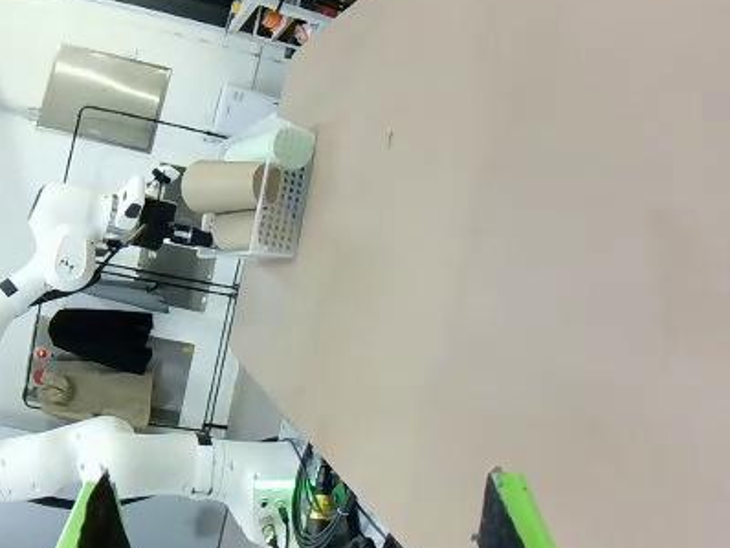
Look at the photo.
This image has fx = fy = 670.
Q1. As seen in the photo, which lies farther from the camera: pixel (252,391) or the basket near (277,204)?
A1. Pixel (252,391)

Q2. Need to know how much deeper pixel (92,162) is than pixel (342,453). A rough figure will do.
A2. Approximately 3.2 m

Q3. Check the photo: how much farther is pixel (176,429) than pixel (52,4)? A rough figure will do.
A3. Approximately 0.6 m

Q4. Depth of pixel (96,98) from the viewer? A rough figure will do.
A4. Approximately 3.8 m

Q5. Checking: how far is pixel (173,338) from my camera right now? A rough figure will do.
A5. Approximately 4.1 m

